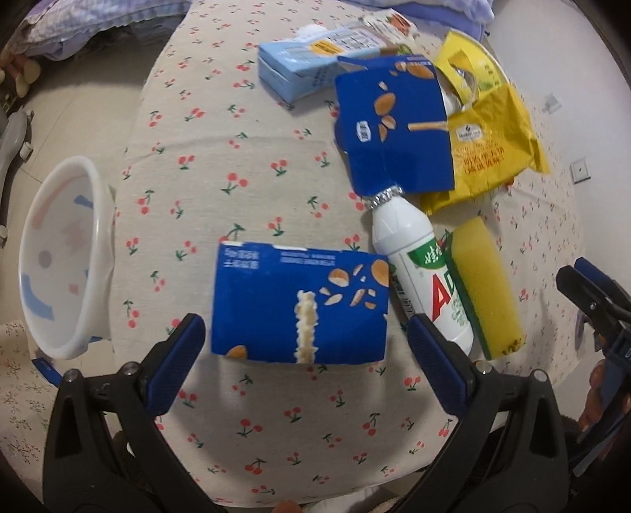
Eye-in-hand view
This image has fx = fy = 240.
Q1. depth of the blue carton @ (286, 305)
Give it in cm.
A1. Looks like 11.4 cm.

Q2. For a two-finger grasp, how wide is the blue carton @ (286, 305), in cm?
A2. About 5.7 cm, judging by the image.

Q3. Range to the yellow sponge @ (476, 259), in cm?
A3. It's 10.9 cm away.

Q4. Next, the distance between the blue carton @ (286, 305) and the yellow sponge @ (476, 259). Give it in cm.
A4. About 10.5 cm apart.

